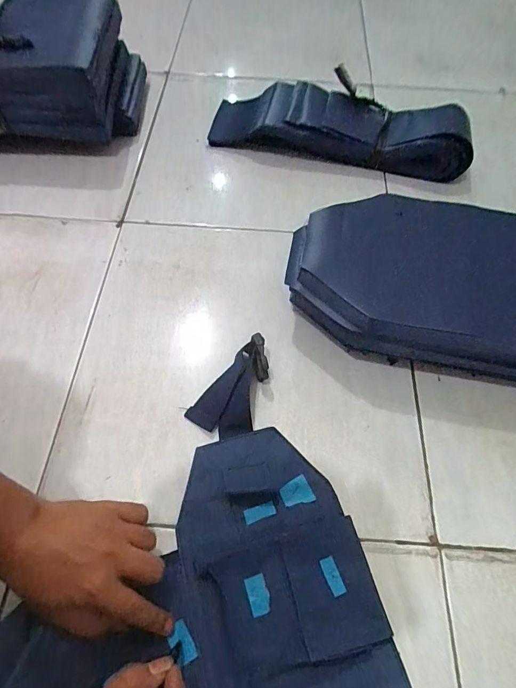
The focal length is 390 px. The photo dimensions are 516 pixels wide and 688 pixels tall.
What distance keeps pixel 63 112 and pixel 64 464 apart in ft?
1.64

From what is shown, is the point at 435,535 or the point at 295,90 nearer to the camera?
the point at 435,535

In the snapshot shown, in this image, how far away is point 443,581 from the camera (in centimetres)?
36.2

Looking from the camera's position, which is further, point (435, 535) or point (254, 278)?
point (254, 278)

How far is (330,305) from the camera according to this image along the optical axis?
415 mm

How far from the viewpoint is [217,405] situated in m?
0.44

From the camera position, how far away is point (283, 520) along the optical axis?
38.2cm

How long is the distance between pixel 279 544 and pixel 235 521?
0.05 m

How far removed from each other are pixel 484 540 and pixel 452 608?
7.1 centimetres

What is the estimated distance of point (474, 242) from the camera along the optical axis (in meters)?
0.42

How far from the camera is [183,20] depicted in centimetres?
88.3

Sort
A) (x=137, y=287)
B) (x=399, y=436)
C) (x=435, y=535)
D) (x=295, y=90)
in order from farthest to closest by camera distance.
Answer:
(x=295, y=90) → (x=137, y=287) → (x=399, y=436) → (x=435, y=535)

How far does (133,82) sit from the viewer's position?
2.072 feet

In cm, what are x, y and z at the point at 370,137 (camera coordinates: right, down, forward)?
(17.7, -32.5, 61.6)

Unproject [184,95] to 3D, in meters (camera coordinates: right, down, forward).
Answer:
(-0.149, -0.502, 0.791)

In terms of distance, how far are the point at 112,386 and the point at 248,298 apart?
20.1 centimetres

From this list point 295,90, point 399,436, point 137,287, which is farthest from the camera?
point 295,90

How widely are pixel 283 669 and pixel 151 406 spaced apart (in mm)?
271

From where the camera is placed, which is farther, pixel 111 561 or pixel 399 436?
pixel 399 436

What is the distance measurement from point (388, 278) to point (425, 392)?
0.14m

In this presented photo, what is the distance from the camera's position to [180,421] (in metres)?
0.43

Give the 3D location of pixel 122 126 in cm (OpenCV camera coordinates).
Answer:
(-22.2, -35.7, 64.3)

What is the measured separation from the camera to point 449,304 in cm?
39.2
